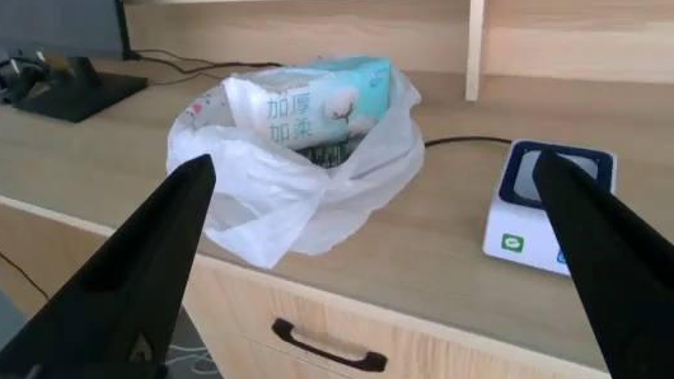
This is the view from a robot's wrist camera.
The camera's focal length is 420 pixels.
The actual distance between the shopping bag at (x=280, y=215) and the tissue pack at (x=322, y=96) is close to 18.9cm.
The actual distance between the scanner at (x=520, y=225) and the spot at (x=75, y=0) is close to 77.0cm.
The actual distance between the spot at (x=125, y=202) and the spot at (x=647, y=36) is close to 73.5cm.
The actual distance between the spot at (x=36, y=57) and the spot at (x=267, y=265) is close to 95.3cm.
